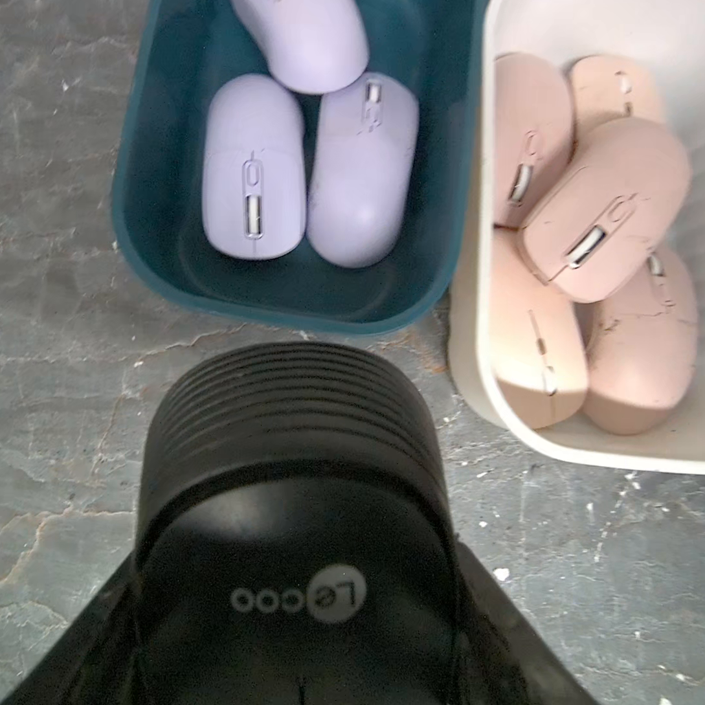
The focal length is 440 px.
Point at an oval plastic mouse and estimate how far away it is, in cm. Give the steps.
Position in the image: (254, 200)
Endpoints: (253, 74), (253, 259)
Apparent size = 259 - 74 = 185 px
Real size ≈ 9.9 cm
Depth = focal length * real size / apparent size = 440 * 9.9 / 185 = 23.5 cm
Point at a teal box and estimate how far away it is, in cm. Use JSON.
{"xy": [422, 0], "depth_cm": 28.1}
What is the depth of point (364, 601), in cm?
6.8
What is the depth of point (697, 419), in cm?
23.2
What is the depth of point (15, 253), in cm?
26.1
